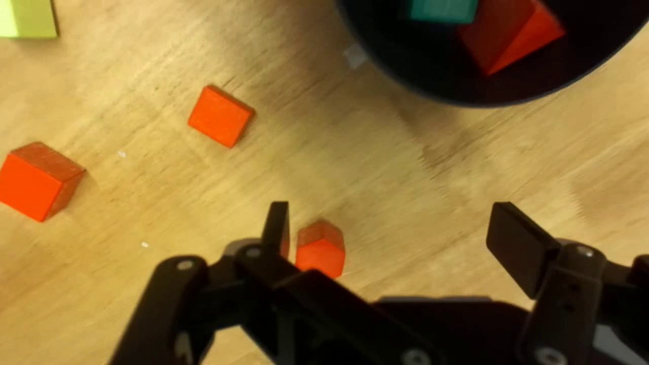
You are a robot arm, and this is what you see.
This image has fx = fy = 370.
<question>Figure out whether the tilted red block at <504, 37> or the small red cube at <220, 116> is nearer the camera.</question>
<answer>The tilted red block.</answer>
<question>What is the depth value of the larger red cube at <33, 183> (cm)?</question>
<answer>24.1 centimeters.</answer>
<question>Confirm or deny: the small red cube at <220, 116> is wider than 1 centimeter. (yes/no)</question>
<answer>Yes.</answer>
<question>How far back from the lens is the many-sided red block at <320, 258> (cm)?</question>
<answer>26.3 centimeters.</answer>
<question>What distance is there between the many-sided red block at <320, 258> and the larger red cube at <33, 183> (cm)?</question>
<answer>19.5 centimeters.</answer>
